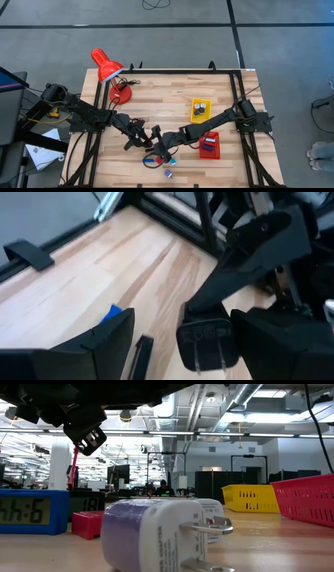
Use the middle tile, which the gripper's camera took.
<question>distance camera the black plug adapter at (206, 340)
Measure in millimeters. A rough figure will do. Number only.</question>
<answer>91</answer>
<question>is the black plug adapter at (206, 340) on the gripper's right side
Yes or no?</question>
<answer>Yes.</answer>
